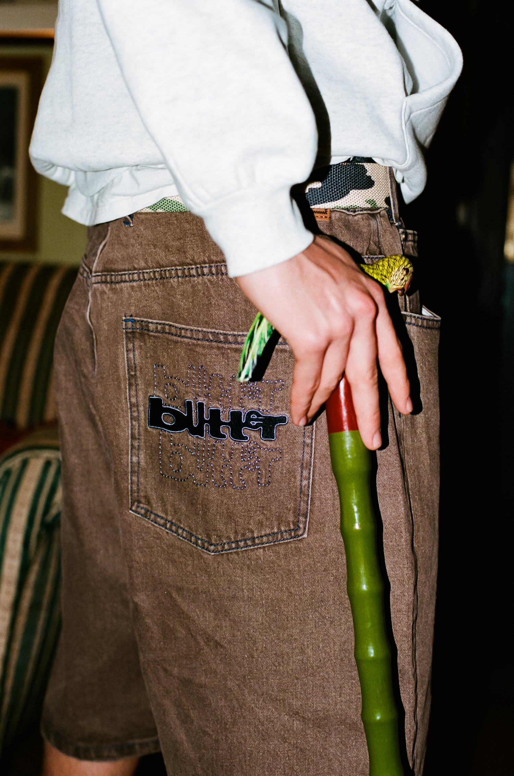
Q: distance between the ribbed cuff at 257,230 and the back pocket at 214,439 (mm)?
217 mm

open gripper how much for the ribbed cuff at 257,230 (mm)?
84 mm

I'm curious how long the back pocket is. Measure in mm.
237 mm

teleop here, will the back pocket fit between the pads at 290 mm open? (yes/no)
yes

Depth check: which is nearer the camera, the back pocket or the ribbed cuff at 257,230?
the ribbed cuff

